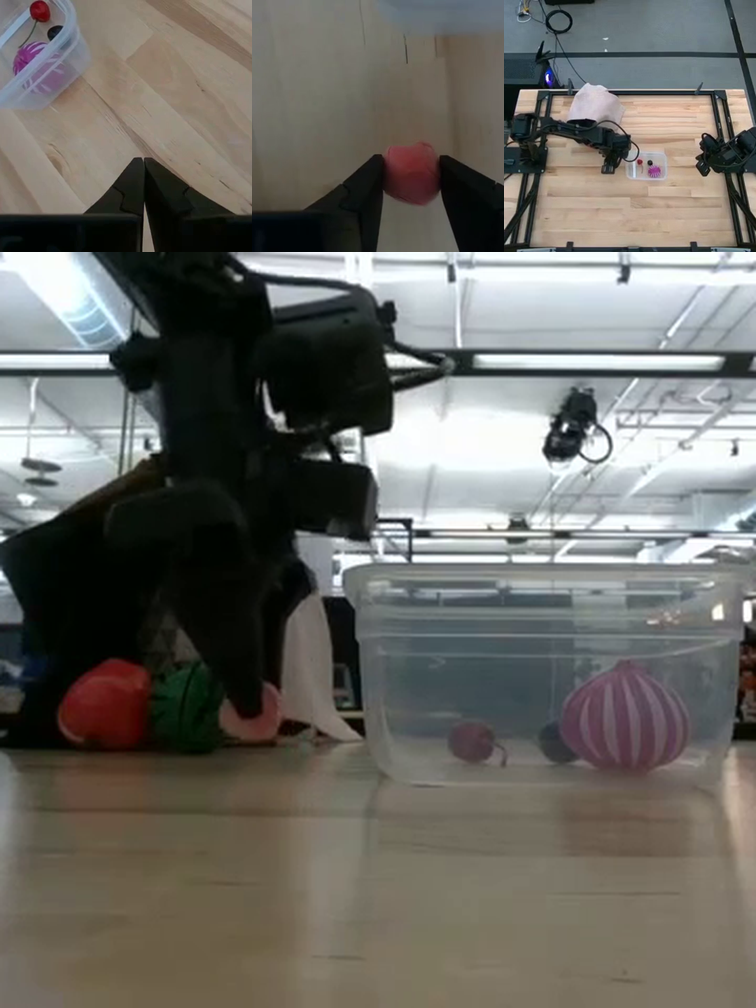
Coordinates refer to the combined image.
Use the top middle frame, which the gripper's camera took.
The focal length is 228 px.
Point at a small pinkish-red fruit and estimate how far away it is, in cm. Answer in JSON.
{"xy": [410, 173], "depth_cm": 9.1}
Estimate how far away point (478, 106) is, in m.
0.127
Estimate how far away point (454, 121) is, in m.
0.128
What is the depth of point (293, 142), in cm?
12.9
